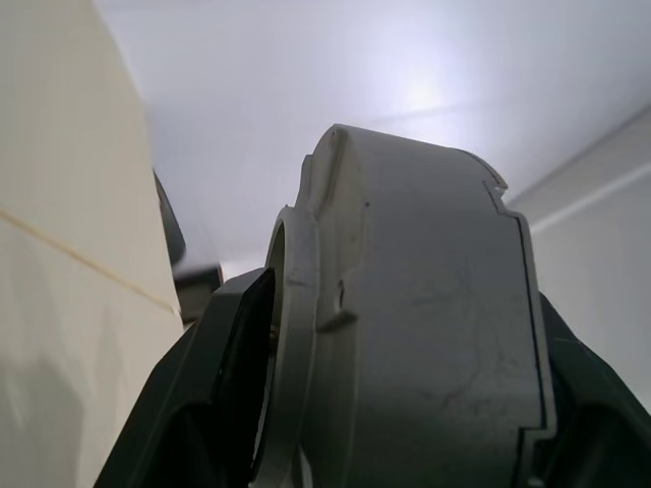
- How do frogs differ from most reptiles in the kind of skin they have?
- Frogs have moist, smooth skin, while most reptiles have dry, scaly skin.
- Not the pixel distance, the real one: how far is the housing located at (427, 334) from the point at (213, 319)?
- 3.8 cm.
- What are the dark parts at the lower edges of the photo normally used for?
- Gripping and holding objects
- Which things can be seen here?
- There is a grey casing, dark gripper parts, a pale surface with a thin yellowish line, some dark objects behind it, and a white ceiling.
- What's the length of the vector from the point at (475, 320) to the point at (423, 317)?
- 0.9 cm.
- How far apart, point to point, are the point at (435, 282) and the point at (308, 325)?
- 2.3 cm.
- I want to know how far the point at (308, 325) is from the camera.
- 7.1 cm.
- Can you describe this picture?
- A scuffed grey plastic-looking casing with a rounded opening on one side is seen close up between dark gripper parts, with pale walls and a ceiling behind it.
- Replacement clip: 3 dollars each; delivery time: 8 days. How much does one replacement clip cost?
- 3 dollars
